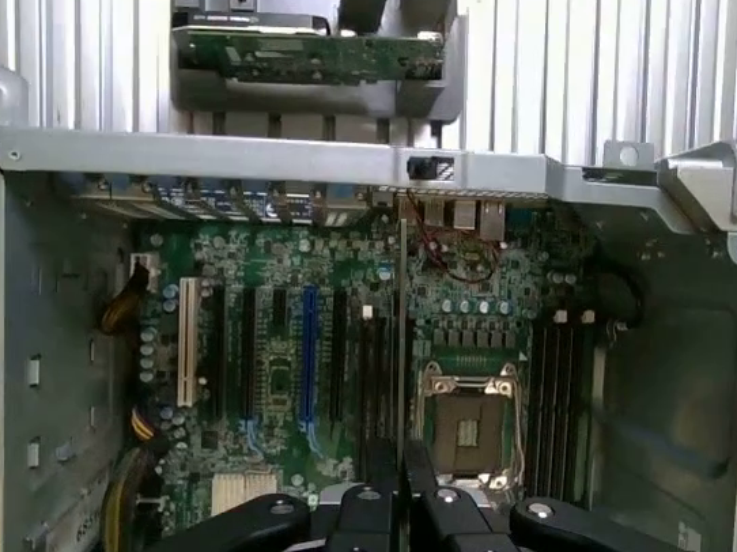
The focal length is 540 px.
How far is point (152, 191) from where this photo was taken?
245mm

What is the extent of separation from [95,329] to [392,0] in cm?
30.1

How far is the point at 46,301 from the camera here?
0.249 meters

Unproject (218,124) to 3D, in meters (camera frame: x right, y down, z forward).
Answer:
(-0.108, -0.109, 0.386)

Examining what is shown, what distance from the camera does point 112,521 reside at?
283mm

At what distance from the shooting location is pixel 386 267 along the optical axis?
0.376 metres

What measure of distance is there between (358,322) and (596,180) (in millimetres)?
181

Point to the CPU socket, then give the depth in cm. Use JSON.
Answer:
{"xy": [468, 426], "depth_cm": 38.2}

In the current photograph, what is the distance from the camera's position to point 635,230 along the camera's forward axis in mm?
303

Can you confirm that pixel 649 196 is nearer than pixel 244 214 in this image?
Yes

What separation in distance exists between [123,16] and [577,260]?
367mm

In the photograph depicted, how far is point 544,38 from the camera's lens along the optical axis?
1.360 feet

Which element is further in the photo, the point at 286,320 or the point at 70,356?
the point at 286,320

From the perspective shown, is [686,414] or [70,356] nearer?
[70,356]

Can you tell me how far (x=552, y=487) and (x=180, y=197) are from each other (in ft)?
1.063

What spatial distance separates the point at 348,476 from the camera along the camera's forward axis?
37.3cm

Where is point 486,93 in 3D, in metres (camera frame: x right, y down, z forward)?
(0.088, -0.136, 0.409)

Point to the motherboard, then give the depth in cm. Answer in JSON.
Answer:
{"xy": [272, 378], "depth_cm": 36.8}

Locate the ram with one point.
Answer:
(404, 321)

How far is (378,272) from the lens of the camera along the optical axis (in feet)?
1.226
